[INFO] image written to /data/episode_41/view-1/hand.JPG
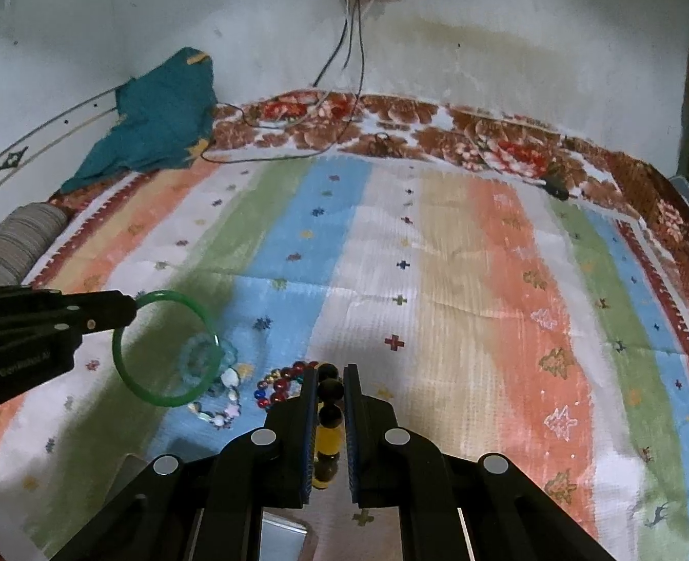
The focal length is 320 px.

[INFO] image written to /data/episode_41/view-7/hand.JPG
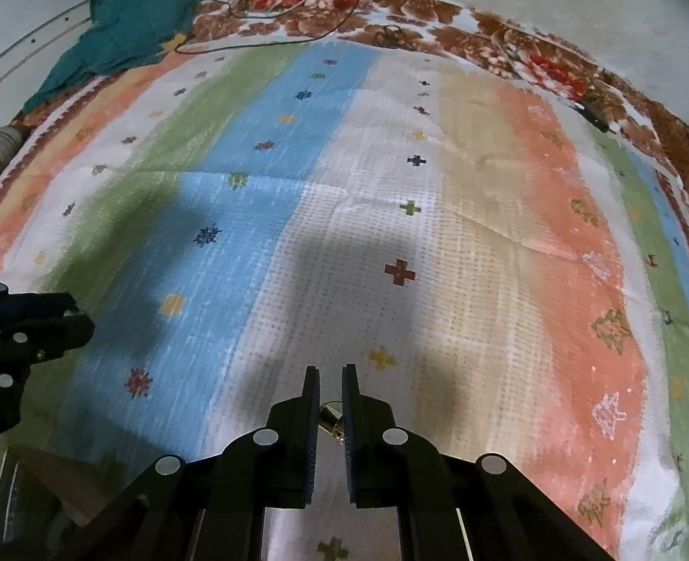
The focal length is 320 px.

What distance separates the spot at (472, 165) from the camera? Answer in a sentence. I'd say 274 mm.
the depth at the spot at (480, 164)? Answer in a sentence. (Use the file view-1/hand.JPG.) It's roughly 654 mm from the lens.
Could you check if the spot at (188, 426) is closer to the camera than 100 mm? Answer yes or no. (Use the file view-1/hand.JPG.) no
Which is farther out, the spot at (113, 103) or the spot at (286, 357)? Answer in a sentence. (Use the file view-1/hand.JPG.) The more distant is the spot at (113, 103).
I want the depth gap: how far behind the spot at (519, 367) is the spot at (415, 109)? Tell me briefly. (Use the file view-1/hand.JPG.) Around 500 mm, I think.
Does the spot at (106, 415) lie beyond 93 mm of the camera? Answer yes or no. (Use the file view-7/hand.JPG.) yes
